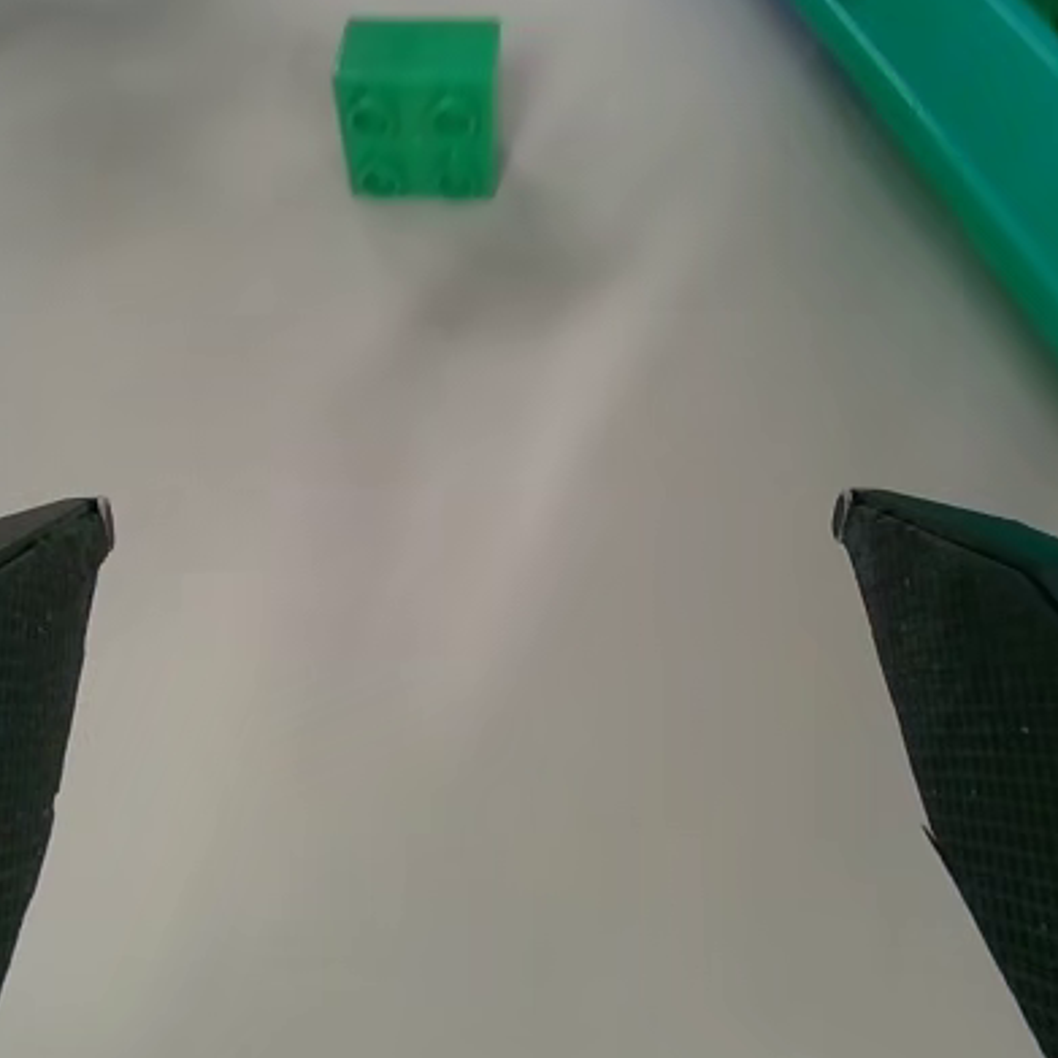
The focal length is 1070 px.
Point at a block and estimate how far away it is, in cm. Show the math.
Position in the image: (420, 106)
Endpoints: (412, 195), (416, 19)
Span in the image = sqrt((416 - 412)^2 + (195 - 19)^2) = 176 px
True span: about 3.6 cm
Distance = focal length * true span / span in the image = 1070 * 3.6 / 176 = 21.9 cm
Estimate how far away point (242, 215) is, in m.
0.241
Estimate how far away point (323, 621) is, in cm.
18.2
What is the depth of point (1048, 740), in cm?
7.0
